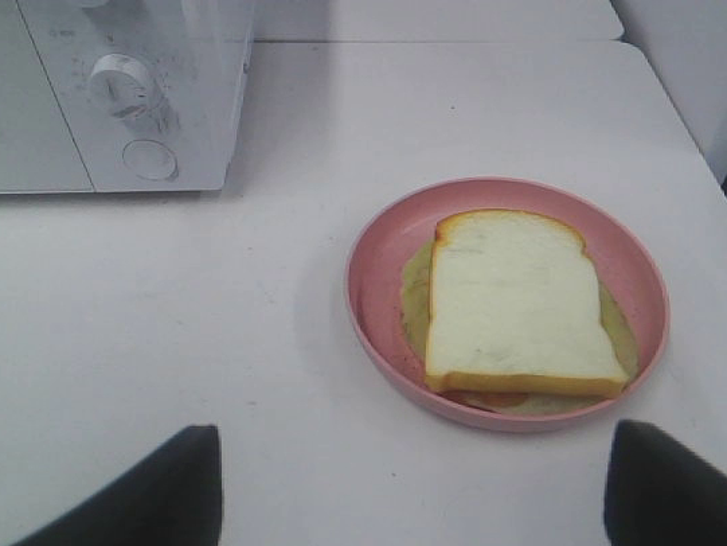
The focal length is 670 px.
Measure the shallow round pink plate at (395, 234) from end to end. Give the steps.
Physical size ≈ 20.5 cm
Edges: (348, 304), (667, 304)
Size in the image = 667 - 348 = 319 px
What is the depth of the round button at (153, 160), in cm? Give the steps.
Physical size ≈ 3.6 cm
Edges: (124, 160), (176, 160)
Size in the image = 176 - 124 = 52 px
Distance from the camera = focal length · physical size / size in the image = 670 · 3.6 / 52 = 46.4 cm
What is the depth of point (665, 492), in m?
0.098
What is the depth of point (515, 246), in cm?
43.0
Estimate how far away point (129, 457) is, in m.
0.382
